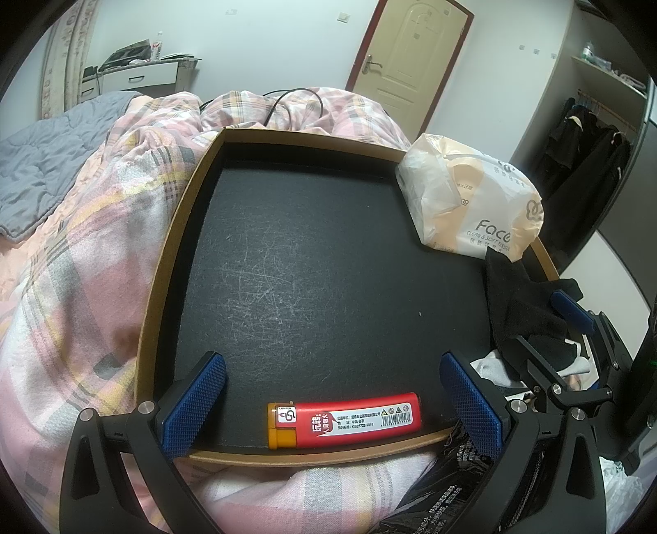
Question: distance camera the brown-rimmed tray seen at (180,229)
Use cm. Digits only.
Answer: 11.3

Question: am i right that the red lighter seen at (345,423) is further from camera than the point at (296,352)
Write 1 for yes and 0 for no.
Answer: 0

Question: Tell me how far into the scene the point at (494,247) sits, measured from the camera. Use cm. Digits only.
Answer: 18.1

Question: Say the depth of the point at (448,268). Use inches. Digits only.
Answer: 6.8

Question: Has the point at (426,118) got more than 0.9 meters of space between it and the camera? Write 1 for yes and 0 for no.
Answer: 1

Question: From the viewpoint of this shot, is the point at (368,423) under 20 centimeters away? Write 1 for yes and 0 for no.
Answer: 1

